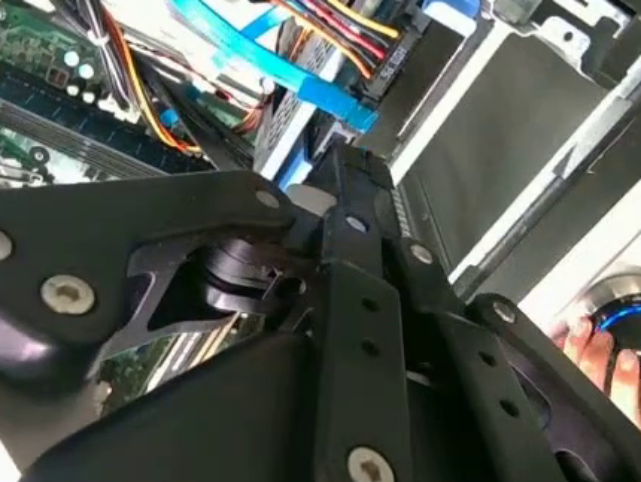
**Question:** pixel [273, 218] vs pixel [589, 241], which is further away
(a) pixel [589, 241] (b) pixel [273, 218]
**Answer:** a

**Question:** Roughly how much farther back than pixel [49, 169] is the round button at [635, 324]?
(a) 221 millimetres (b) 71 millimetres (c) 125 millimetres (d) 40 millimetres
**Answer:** b

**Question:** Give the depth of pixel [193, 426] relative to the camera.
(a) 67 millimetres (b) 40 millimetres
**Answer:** a

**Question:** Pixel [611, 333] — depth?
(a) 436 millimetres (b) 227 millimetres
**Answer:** a

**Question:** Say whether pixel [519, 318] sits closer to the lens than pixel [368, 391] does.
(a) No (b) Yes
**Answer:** a

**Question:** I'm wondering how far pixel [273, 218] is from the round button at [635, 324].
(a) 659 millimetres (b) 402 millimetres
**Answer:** b

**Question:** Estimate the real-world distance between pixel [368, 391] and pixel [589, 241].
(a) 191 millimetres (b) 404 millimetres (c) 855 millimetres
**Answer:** b

